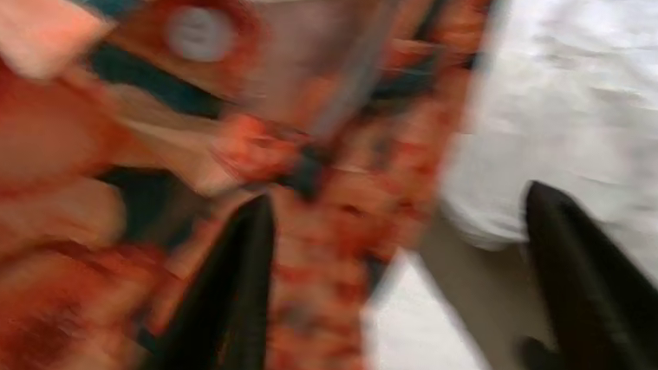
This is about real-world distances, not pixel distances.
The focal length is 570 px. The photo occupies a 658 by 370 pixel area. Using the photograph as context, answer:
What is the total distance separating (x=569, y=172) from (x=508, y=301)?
1.944 ft

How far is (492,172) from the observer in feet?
4.196

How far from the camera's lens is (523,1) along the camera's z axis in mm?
1442

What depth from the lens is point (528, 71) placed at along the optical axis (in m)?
1.303

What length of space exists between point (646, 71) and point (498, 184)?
41.1 centimetres

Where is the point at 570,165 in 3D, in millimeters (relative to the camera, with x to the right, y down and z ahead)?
(499, -41, 1143)

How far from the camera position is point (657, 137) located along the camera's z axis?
1.033m

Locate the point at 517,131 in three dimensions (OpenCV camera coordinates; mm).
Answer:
(422, -120, 1254)

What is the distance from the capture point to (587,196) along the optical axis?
3.566ft

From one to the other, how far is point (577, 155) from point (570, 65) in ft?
0.777

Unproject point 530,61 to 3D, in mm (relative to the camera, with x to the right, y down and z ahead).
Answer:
(471, -288, 1314)

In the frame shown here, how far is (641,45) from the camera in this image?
1.333m

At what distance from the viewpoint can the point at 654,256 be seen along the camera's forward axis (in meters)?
0.943

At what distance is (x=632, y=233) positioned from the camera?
97.7cm

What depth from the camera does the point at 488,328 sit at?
1.524 m
